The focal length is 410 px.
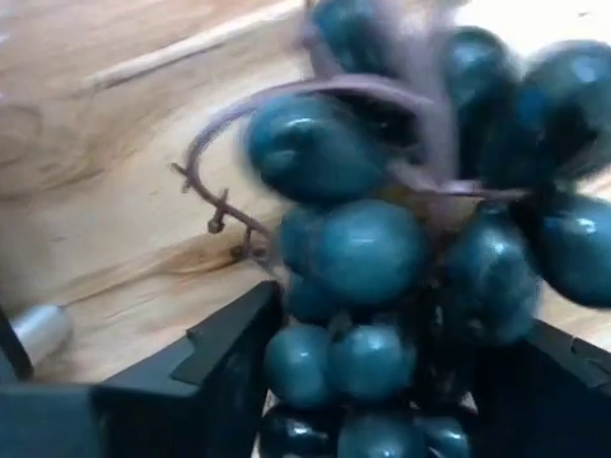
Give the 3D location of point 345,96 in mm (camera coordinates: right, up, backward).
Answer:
(6, 21, -66)

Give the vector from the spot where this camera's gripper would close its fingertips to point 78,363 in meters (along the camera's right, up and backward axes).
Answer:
(-0.079, -0.016, -0.005)

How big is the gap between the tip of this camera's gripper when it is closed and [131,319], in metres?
0.063

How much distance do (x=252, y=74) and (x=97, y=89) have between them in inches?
1.38

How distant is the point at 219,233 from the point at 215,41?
0.043m

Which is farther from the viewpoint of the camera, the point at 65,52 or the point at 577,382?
the point at 65,52

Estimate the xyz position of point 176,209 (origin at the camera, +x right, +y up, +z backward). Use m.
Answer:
(-0.031, 0.005, -0.102)

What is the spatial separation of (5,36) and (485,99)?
0.100 meters

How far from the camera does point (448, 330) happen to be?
0.218 feet

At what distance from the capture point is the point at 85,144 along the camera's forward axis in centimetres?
9.9

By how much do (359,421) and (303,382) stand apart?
1.2cm

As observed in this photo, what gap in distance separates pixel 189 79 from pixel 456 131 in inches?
2.40

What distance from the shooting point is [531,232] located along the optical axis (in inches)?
2.51

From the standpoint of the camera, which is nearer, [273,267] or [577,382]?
[577,382]

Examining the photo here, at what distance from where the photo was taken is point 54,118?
98 millimetres

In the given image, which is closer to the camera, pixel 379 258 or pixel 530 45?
pixel 379 258

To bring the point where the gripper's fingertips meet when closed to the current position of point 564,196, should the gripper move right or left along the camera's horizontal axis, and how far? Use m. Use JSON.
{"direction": "right", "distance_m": 0.023}

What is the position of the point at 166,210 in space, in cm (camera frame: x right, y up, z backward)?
(-3.3, 0.4, -10.2)

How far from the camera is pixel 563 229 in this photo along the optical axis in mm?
61

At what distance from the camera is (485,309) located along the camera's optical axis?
0.059 m

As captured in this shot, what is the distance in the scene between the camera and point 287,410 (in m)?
0.078

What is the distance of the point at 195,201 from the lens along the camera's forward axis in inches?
3.96

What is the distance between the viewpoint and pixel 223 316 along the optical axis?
84 mm
